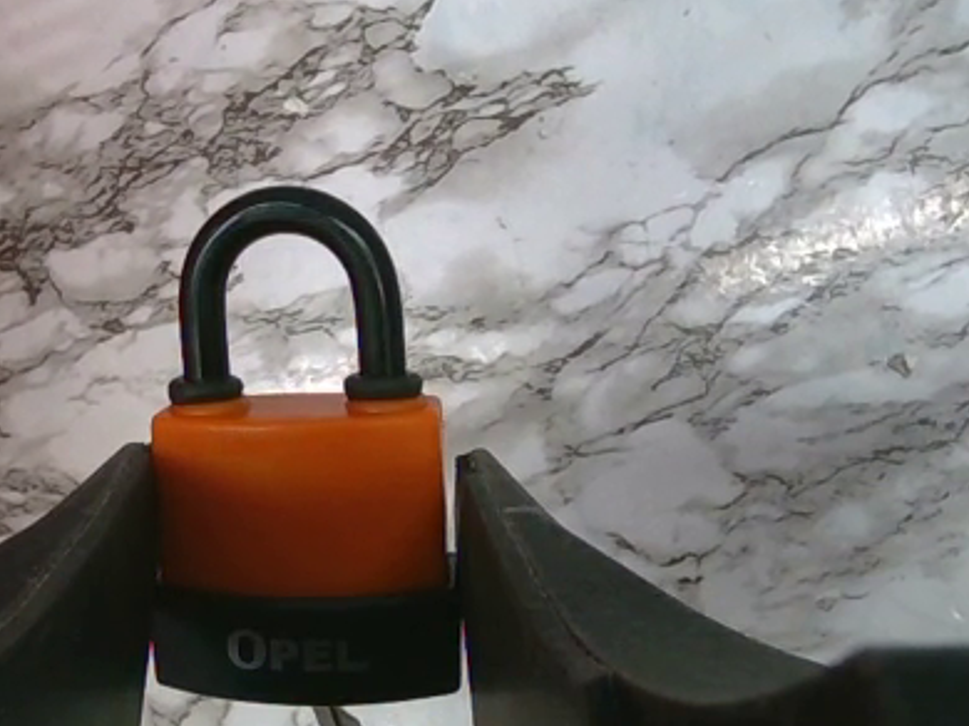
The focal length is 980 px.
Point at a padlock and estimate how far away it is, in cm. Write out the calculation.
Location: (306, 573)
Opposite edges: (301, 189), (307, 704)
Span in pixels = sqrt((307 - 301)^2 + (704 - 189)^2) = 515 px
True span ≈ 7.1 cm
Distance from the camera = focal length * true span / span in pixels = 980 * 7.1 / 515 = 13.5 cm
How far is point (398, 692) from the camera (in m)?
0.131
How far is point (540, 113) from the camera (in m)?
0.295
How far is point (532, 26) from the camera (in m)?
0.296
